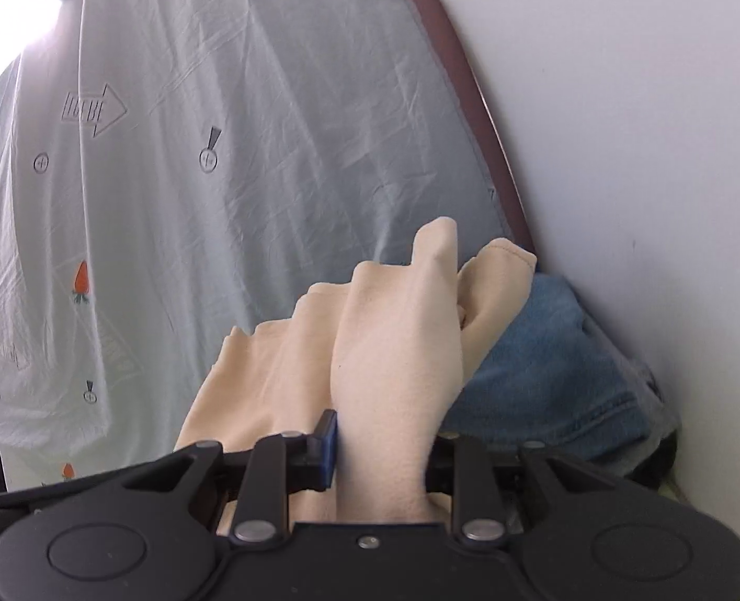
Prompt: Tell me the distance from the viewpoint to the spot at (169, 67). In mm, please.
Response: Around 343 mm.

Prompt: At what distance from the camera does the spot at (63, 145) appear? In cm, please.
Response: I'd estimate 36.8 cm.

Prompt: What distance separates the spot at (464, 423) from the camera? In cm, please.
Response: Approximately 26.3 cm.

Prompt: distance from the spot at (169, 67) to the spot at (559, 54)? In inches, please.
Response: About 15.4 in.

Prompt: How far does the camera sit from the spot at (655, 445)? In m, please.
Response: Depth: 0.210 m.

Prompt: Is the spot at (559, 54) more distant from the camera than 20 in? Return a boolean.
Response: False

